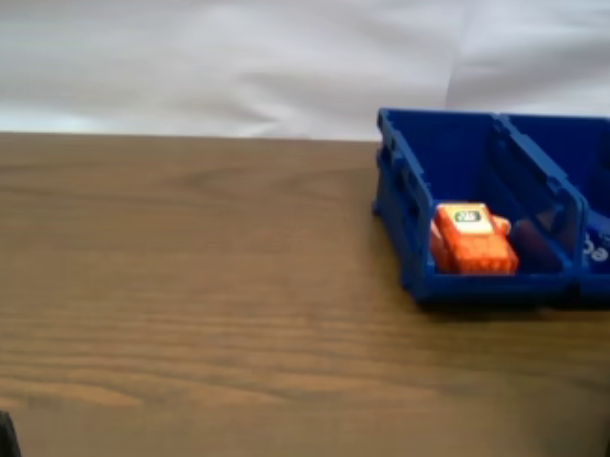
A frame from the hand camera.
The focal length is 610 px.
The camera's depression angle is 31°.
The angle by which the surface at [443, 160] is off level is 87°.
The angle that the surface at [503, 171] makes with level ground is 88°.
